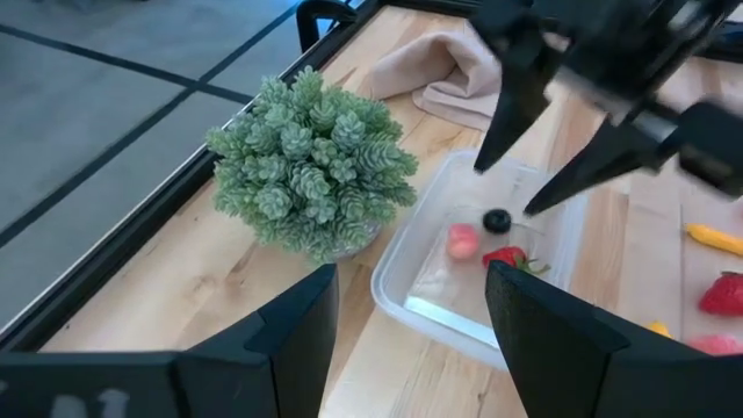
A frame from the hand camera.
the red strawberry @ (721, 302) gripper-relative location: 24.9 cm to the right / 10.3 cm down / 14.4 cm forward
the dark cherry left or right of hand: right
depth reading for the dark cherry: 33.5 cm
